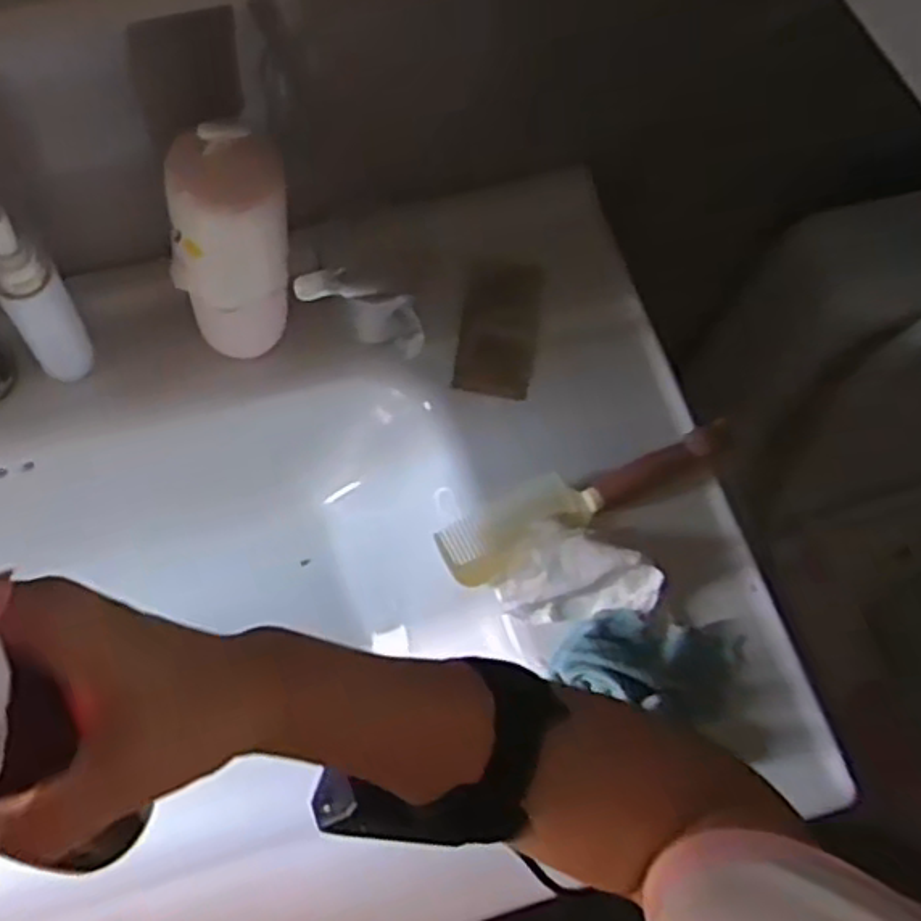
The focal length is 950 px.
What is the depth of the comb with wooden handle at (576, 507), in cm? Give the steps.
Edges: (446, 568), (726, 425)
Physical size ≈ 22.0 cm
Size in pixels = √((726 - 446)² + (568 - 425)²) = 314 px
Distance from the camera = focal length · physical size / size in pixels = 950 · 22.0 / 314 = 66.6 cm
